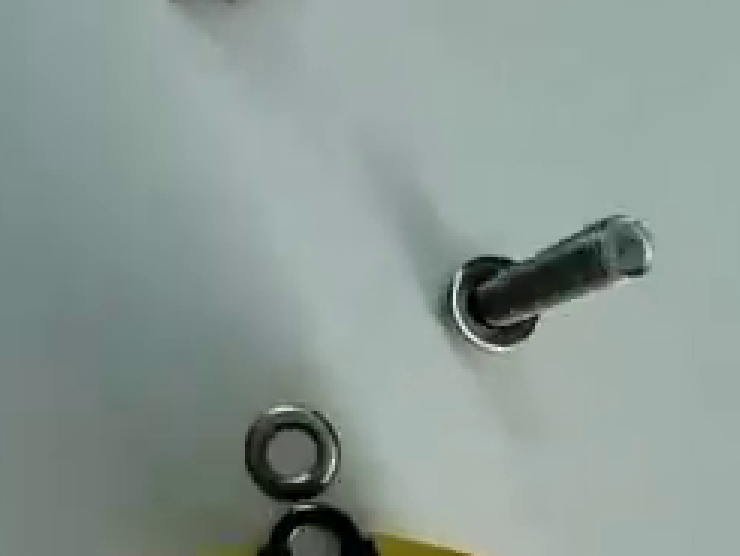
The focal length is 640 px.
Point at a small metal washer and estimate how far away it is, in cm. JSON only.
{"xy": [282, 418], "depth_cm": 12.7}
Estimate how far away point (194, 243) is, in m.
0.134
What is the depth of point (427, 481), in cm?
12.5
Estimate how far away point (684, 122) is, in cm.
14.4
